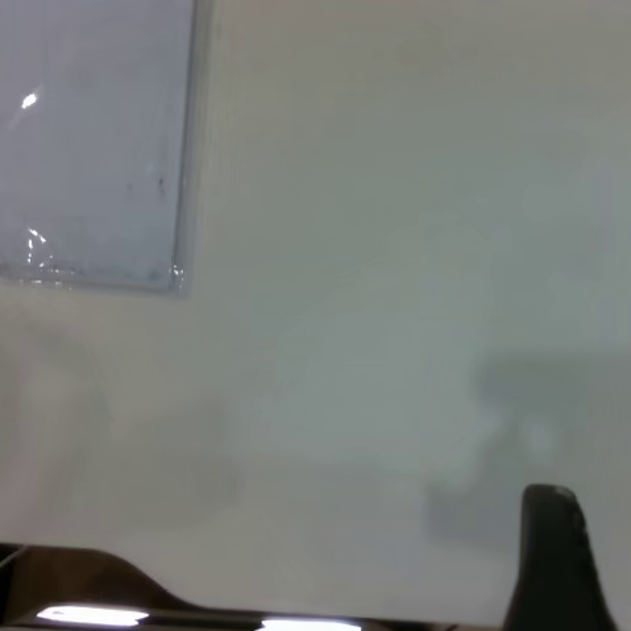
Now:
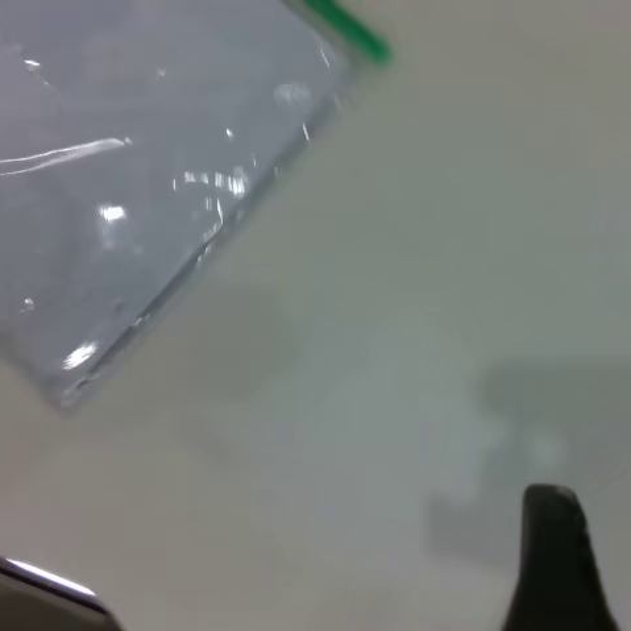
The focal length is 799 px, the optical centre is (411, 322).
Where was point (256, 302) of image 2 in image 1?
[184, 245]
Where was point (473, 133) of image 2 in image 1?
[339, 35]
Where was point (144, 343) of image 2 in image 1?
[91, 311]
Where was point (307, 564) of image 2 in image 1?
[300, 466]
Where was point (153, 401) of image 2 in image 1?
[115, 361]
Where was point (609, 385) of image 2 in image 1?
[526, 227]
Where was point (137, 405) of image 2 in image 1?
[102, 369]
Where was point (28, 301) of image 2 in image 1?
out of view
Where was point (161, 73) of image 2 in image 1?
[36, 61]
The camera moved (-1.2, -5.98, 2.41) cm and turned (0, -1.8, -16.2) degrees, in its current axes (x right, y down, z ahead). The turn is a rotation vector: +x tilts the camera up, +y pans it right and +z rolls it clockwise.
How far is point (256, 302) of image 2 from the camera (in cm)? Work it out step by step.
In image 1: (184, 245)
Lens distortion: small
Without the rotation = (184, 245) rotated by (0, 1.8, 16.2) degrees = (241, 189)
Disparity in y = 189 - 302 = -113 px
Pixels from centre = 189 - 322 = -133 px
Depth = (focal length * move down - pixels from centre * move ahead) / disparity = (799 * (-5.98) - (-133) * 2.41) / (-113) = (-4778.02 - (-320.53)) / (-113) = -4457.49 / (-113) = 39.4 cm
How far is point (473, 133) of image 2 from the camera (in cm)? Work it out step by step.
In image 1: (339, 35)
Lens distortion: small
Without the rotation = (339, 35) rotated by (0, 1.8, 16.2) degrees = (447, 30)
Disparity in y = 30 - 133 = -103 px
Pixels from centre = 30 - 322 = -292 px
Depth = (focal length * move down - pixels from centre * move ahead) / disparity = (799 * (-5.98) - (-292) * 2.41) / (-103) = (-4778.02 - (-703.72)) / (-103) = -4074.3 / (-103) = 39.6 cm
